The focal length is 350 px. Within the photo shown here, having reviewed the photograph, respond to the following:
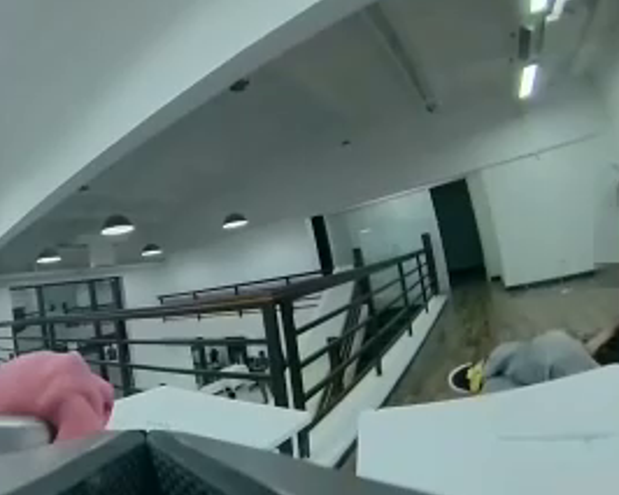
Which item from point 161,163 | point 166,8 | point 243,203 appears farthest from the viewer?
point 243,203

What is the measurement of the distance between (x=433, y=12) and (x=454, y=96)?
8.019 ft

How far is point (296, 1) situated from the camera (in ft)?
4.64

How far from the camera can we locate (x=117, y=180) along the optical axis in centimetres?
533.9

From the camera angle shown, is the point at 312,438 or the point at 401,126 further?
the point at 401,126

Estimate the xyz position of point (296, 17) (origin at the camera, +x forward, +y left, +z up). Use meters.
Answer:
(1.438, -0.018, 0.998)

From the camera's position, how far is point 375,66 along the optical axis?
455.9cm

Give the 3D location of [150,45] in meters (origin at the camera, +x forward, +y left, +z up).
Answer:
(1.812, 0.867, 1.271)

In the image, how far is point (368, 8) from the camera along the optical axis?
130.48 inches

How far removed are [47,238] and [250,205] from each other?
432.3 centimetres

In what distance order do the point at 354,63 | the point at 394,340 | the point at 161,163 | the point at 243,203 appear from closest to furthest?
the point at 394,340, the point at 354,63, the point at 161,163, the point at 243,203

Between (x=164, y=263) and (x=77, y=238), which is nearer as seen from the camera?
(x=77, y=238)

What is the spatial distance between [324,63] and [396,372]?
11.286ft

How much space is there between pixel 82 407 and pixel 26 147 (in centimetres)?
385.2

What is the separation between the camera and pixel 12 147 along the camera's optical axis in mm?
2820

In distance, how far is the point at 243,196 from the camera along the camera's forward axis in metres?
7.41

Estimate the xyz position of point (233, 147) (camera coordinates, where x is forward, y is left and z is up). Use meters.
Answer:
(5.525, 1.139, 1.626)

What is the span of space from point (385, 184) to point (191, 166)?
11.176ft

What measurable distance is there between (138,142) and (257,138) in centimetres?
355.4

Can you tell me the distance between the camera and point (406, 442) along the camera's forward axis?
0.61 m

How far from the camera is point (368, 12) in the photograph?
335.2 centimetres

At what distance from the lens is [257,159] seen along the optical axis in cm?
618.1

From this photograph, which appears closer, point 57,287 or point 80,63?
point 80,63
